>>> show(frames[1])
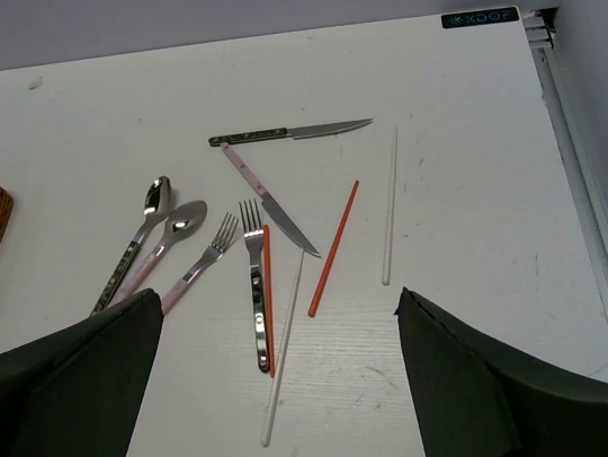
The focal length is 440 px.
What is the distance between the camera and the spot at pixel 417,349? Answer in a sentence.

The camera depth at the spot at pixel 417,349 is 12.5 centimeters.

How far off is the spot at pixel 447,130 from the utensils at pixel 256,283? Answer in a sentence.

The utensils at pixel 256,283 and the spot at pixel 447,130 are 32.0 centimeters apart.

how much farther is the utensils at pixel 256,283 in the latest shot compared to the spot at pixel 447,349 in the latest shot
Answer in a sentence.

Seen from the camera, the utensils at pixel 256,283 in the latest shot lies further off than the spot at pixel 447,349 in the latest shot by about 41.3 centimeters.

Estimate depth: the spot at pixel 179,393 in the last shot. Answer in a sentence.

The photo places the spot at pixel 179,393 in the last shot at a depth of 47.1 centimeters.

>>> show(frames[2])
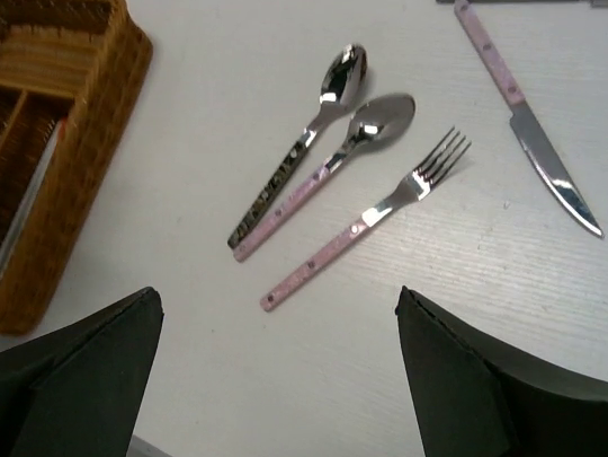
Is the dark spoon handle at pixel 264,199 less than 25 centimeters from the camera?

No.

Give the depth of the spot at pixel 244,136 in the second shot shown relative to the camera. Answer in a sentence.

The distance between the lens and the spot at pixel 244,136 in the second shot shown is 44.2 centimeters.

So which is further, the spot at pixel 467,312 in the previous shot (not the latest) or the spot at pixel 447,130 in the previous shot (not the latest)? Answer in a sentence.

Seen from the camera, of the spot at pixel 467,312 in the previous shot (not the latest) and the spot at pixel 447,130 in the previous shot (not the latest) the further one is the spot at pixel 447,130 in the previous shot (not the latest).

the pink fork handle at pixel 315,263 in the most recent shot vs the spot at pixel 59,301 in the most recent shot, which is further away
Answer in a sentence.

Of the pink fork handle at pixel 315,263 in the most recent shot and the spot at pixel 59,301 in the most recent shot, the one with the larger depth is the spot at pixel 59,301 in the most recent shot.

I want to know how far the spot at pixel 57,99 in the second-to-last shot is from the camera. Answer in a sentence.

The spot at pixel 57,99 in the second-to-last shot is at a depth of 77.0 centimeters.

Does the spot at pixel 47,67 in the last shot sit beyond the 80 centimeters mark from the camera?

No.

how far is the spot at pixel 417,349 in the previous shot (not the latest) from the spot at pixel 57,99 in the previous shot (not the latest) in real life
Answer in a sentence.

The estimated distance from the spot at pixel 417,349 in the previous shot (not the latest) to the spot at pixel 57,99 in the previous shot (not the latest) is 83.6 centimeters.

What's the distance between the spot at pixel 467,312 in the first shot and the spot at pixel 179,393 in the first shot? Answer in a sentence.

Taking depth into account, the spot at pixel 467,312 in the first shot and the spot at pixel 179,393 in the first shot are 32.2 centimeters apart.

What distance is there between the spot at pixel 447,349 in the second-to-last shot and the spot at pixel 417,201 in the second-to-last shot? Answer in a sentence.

The distance separating the spot at pixel 447,349 in the second-to-last shot and the spot at pixel 417,201 in the second-to-last shot is roughly 45.7 centimeters.

